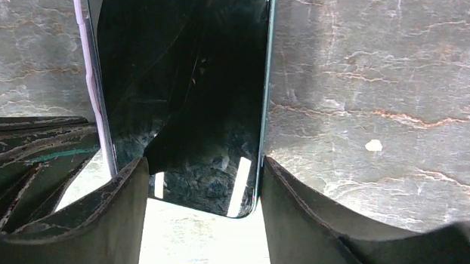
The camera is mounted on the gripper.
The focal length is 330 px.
What's the along-axis gap between the gripper tips and the phone at (172,1)?
a. 2 cm
b. 3 cm
c. 1 cm
b
Relative to the gripper, how far over to the left or right is the phone at (172,1) in centimetres? Round it.
Left 1 cm
